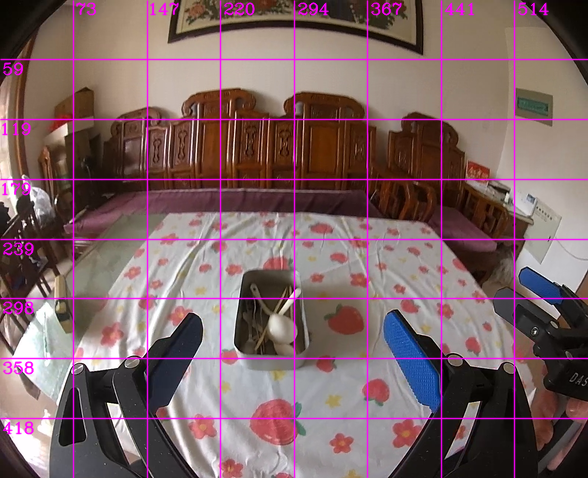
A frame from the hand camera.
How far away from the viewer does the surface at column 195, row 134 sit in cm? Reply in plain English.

The z-distance from the camera to the surface at column 195, row 134 is 126.4 centimetres.

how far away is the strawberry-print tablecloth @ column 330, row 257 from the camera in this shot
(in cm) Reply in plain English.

Looking through the camera, the strawberry-print tablecloth @ column 330, row 257 is about 62.7 centimetres away.

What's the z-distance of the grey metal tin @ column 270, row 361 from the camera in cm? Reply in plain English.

The z-distance from the camera to the grey metal tin @ column 270, row 361 is 32.7 centimetres.

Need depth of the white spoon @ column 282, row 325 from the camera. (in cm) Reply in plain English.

The white spoon @ column 282, row 325 sits 38.6 centimetres from the camera.

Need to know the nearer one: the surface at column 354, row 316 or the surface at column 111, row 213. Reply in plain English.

Of the surface at column 354, row 316 and the surface at column 111, row 213, the one in front from the camera's view is the surface at column 354, row 316.

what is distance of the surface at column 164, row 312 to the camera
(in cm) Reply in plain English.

The depth of the surface at column 164, row 312 is 42.3 centimetres.

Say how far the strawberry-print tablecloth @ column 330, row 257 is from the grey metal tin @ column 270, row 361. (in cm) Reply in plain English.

The 3D distance between the strawberry-print tablecloth @ column 330, row 257 and the grey metal tin @ column 270, row 361 comes to 36.7 centimetres.

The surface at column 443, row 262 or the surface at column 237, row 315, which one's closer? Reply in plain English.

Out of the surface at column 237, row 315 and the surface at column 443, row 262, closest to the camera is the surface at column 237, row 315.

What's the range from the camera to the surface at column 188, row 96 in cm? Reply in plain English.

Measured from the camera, the surface at column 188, row 96 is 116.5 centimetres away.

